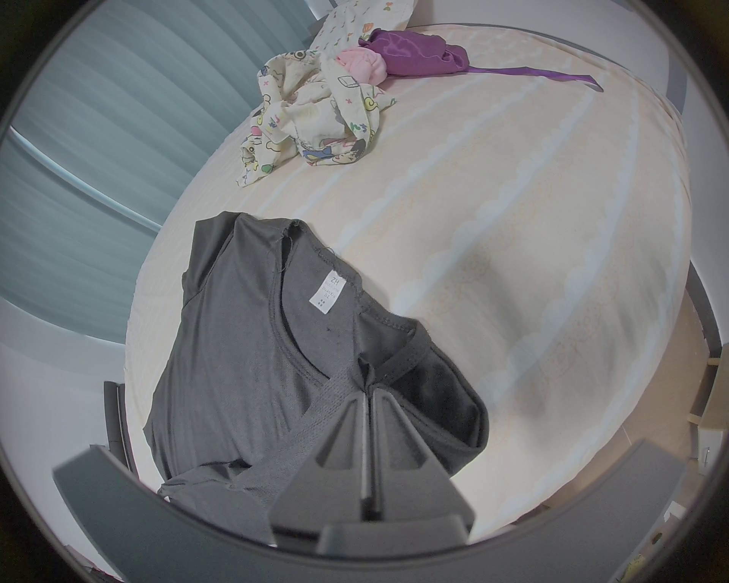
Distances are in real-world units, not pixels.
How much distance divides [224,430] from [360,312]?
20.0 cm

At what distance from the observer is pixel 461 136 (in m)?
0.150

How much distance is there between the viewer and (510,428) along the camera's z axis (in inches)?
3.17

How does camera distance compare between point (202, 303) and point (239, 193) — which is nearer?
point (202, 303)

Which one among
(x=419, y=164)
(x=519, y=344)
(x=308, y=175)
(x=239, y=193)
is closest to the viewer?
(x=519, y=344)

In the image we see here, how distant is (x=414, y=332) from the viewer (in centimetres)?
11.4

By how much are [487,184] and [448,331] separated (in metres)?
0.119

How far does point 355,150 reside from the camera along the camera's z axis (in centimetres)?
17.9

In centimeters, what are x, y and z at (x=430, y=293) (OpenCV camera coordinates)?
(4.3, 0.1, 12.4)

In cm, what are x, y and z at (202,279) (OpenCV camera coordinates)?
(-23.7, -1.8, 23.9)

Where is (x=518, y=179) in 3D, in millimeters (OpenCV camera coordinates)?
(122, -89, 117)

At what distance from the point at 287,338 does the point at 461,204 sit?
0.175 metres

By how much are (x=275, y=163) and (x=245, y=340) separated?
10.10 inches

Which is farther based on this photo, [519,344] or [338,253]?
[338,253]

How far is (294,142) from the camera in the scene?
23.7 cm

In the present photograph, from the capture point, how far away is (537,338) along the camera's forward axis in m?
0.088

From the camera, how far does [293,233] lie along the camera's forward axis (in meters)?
0.182

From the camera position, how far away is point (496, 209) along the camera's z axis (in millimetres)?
120

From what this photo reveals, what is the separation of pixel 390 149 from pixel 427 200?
0.087 m

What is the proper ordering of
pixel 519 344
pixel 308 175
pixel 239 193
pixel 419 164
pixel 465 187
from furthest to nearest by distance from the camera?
pixel 239 193 → pixel 308 175 → pixel 419 164 → pixel 465 187 → pixel 519 344

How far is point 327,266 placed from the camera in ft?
0.527

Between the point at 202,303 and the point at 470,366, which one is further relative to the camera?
the point at 202,303

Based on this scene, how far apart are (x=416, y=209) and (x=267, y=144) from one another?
250 mm
